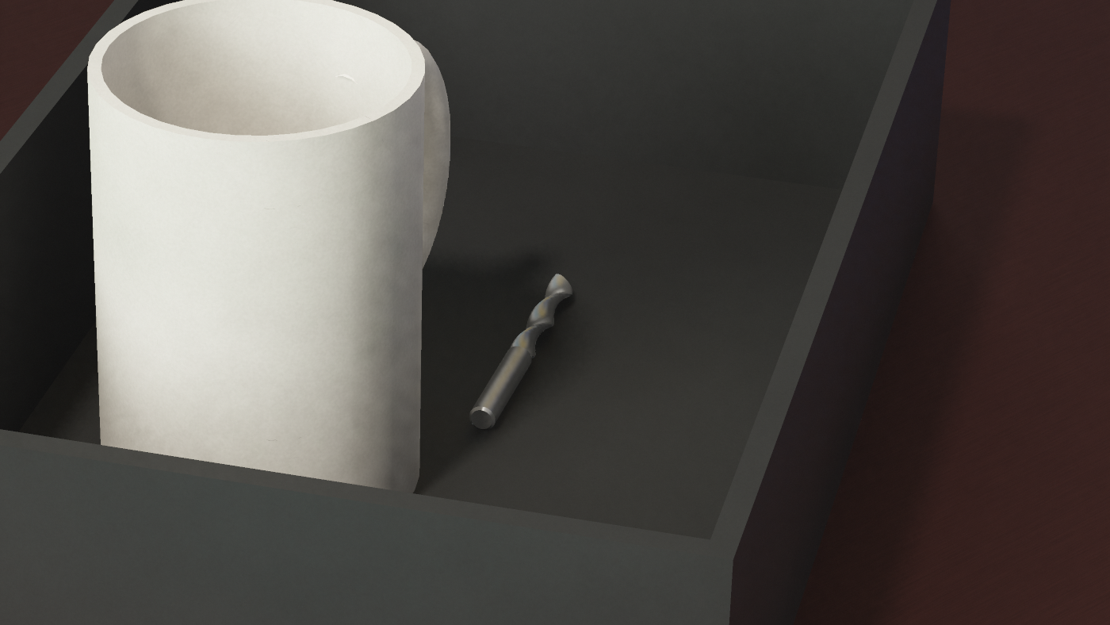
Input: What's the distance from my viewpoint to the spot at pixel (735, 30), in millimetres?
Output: 1025
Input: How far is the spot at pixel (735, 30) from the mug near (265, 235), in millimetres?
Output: 227
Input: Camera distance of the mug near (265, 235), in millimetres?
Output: 835
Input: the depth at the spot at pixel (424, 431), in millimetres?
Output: 925
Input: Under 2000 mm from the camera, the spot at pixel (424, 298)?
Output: yep
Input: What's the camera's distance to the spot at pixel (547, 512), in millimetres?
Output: 896
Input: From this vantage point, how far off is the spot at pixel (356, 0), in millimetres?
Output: 1047
